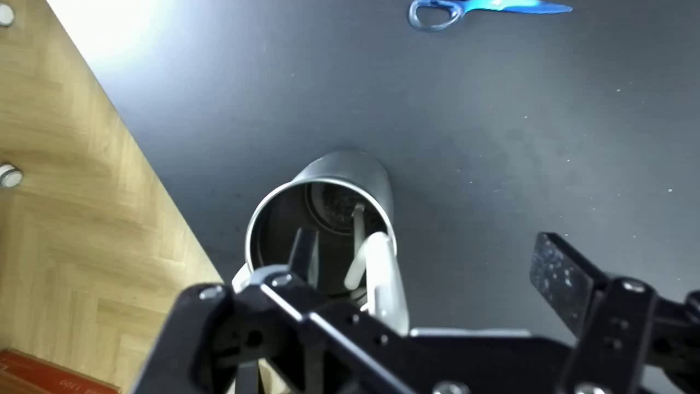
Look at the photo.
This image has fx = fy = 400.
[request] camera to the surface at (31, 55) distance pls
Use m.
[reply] 1.19 m
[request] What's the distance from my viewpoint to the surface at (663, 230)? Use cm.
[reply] 44 cm
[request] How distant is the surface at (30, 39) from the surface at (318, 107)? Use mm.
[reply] 1237 mm
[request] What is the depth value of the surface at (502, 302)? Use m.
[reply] 0.46 m
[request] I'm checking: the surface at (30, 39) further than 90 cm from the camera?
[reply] yes
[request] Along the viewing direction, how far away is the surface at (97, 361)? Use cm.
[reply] 137 cm
